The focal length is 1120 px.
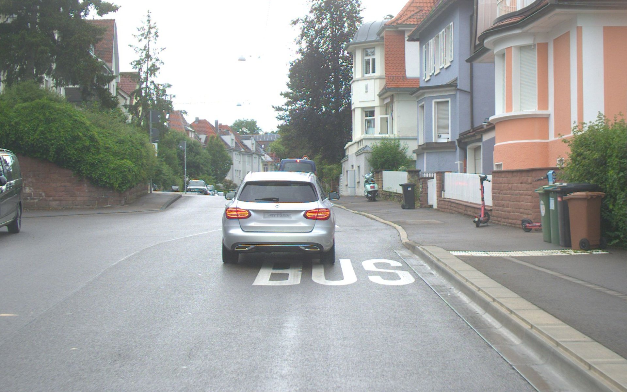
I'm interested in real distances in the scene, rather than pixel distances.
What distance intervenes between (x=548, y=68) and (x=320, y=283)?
16.9 m

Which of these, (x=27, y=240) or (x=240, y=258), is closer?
(x=240, y=258)

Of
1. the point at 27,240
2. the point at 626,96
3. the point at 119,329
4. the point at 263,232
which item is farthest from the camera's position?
the point at 626,96

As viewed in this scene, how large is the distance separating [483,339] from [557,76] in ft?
71.2

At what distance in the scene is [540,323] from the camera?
9954 mm

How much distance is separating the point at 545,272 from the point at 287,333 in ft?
17.5

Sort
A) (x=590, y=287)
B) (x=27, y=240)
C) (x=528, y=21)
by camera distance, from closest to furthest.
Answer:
(x=590, y=287) → (x=27, y=240) → (x=528, y=21)

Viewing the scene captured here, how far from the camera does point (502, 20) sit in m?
36.5

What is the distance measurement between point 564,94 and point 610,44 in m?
2.50

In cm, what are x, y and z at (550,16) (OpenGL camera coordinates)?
(615, 449, -2886)

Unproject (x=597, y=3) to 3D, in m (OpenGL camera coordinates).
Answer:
(7.01, 4.58, -27.42)

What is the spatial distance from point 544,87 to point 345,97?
3966 cm

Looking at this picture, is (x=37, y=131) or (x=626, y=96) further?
(x=37, y=131)

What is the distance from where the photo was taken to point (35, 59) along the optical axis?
49.1 meters

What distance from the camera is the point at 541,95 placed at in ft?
102

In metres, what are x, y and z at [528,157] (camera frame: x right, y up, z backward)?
(6.02, 0.96, -31.08)

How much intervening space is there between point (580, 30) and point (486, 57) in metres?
8.05

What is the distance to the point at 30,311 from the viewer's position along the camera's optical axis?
11763mm

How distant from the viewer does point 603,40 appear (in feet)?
91.8

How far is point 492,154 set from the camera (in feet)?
131

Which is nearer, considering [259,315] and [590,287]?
[259,315]

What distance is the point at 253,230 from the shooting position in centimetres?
1640

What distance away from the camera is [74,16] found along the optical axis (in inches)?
1796
